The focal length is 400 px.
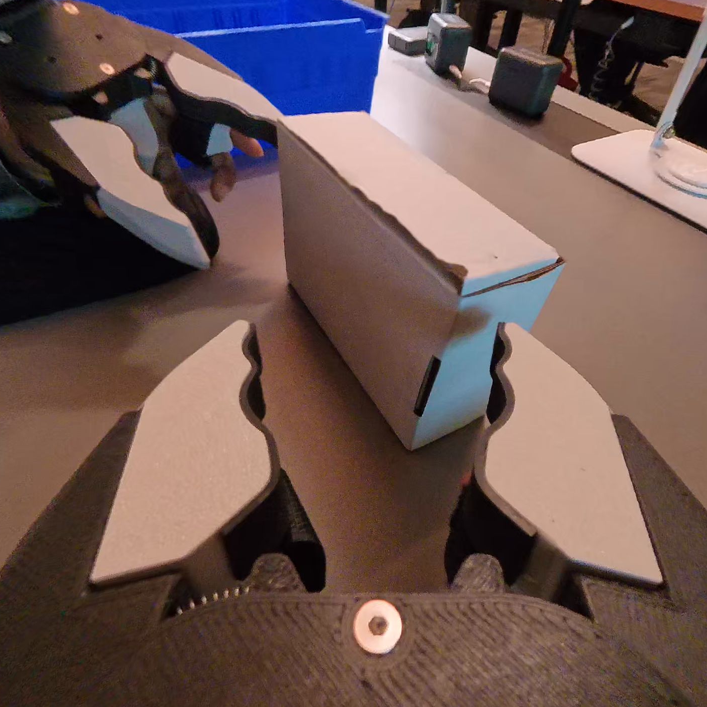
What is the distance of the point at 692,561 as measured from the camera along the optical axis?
2.30 inches

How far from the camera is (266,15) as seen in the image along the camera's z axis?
1.657 ft

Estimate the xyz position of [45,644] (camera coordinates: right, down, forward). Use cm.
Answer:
(-3.9, 3.7, 5.4)

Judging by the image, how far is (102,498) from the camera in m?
0.072

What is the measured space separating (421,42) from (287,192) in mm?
618

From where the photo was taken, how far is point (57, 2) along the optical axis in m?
0.217

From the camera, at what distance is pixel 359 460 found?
20.5 cm

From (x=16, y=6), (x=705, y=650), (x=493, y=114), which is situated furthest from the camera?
(x=493, y=114)

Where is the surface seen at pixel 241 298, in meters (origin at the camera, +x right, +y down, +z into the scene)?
(-0.074, -0.037, 0.279)

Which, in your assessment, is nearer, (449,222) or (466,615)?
(466,615)

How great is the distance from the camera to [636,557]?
0.059 m

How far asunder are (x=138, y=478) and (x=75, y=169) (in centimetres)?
17.9

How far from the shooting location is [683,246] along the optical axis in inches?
13.14

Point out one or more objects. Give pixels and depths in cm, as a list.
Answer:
- white sign stand [703, 190]: 38.4 cm

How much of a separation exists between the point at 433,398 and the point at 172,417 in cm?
11.0

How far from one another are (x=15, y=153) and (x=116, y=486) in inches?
10.44

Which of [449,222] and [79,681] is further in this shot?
[449,222]

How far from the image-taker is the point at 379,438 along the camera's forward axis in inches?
8.38
